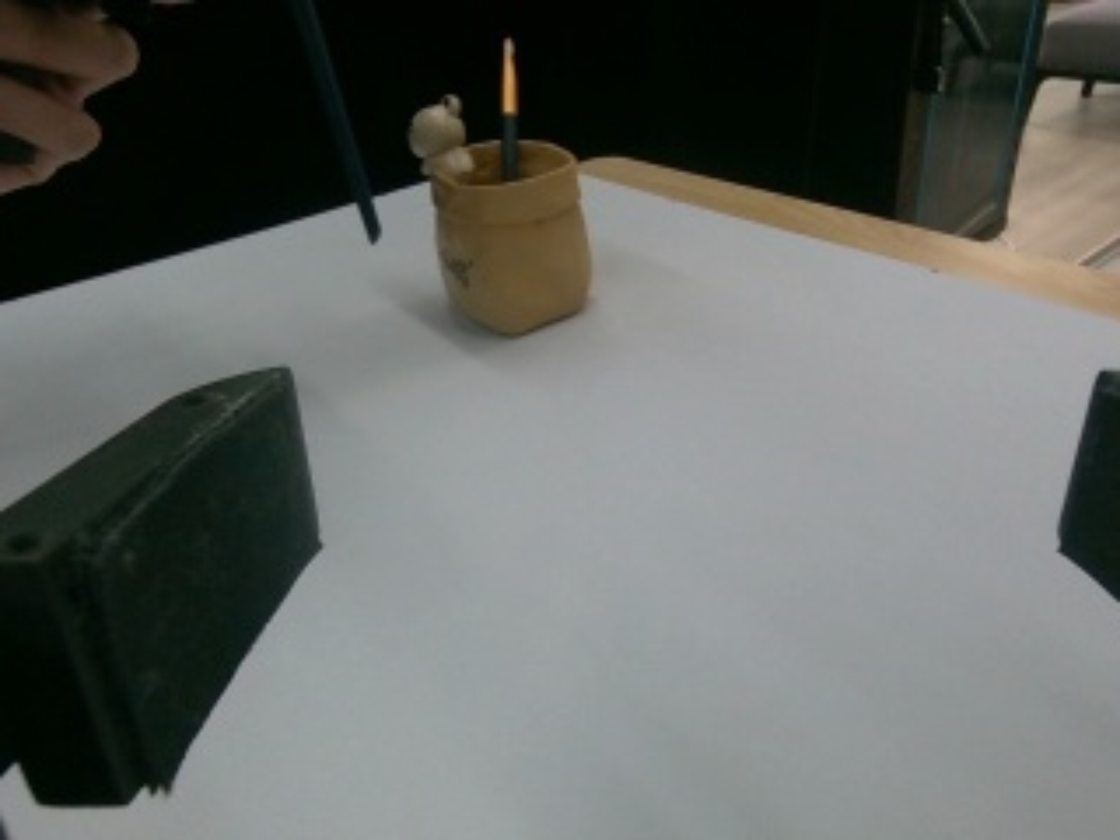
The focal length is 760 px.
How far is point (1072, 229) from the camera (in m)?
2.184
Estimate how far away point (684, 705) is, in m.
0.201
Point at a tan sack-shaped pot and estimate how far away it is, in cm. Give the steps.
Location: (509, 239)
Edge pixels: (440, 248), (585, 225)
Span in pixels = √((585 - 440)² + (248 - 225)²) = 147 px
Real span ≈ 7.2 cm
Depth = focal length × real span / span in pixels = 760 × 7.2 / 147 = 37.2 cm
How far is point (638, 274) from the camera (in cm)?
43.5
